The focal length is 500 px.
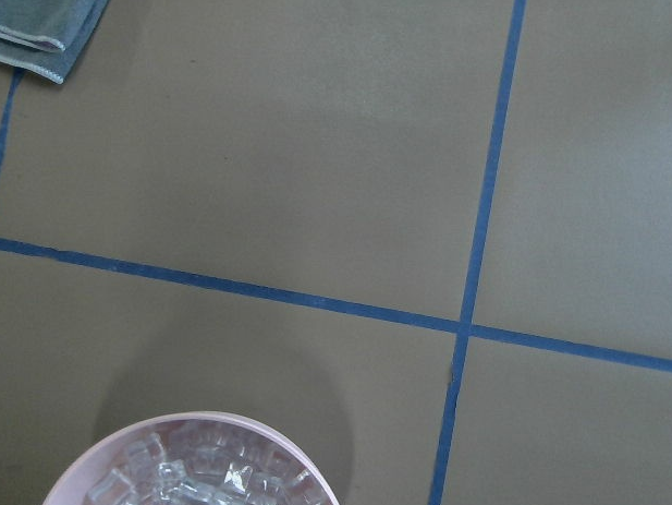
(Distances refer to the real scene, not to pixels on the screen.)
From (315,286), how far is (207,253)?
92 millimetres

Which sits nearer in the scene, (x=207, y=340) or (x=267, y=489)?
(x=267, y=489)

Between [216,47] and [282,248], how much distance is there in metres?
0.18

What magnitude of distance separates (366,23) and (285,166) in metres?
0.14

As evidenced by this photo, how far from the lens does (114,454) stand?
1.143ft

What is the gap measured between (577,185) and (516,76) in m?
0.11

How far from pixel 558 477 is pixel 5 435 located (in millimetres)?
445

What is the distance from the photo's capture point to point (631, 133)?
42.6 centimetres

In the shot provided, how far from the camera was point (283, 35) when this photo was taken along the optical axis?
0.43 m

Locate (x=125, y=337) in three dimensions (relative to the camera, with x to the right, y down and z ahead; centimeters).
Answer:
(-17.0, 6.9, 40.8)

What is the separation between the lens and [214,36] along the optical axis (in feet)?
1.40

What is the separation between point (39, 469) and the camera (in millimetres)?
400

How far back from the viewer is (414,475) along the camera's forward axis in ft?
1.33

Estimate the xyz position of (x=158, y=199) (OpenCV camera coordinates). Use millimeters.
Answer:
(-146, -44, 416)

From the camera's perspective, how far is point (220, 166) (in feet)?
1.37

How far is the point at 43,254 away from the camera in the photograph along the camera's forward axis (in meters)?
0.41

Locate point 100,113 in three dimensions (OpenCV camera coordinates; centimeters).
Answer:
(-19.6, -11.5, 41.9)

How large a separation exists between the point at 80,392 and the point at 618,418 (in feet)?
1.44

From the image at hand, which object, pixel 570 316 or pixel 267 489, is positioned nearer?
pixel 267 489

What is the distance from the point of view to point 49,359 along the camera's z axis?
1.332ft

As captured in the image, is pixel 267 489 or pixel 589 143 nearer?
pixel 267 489
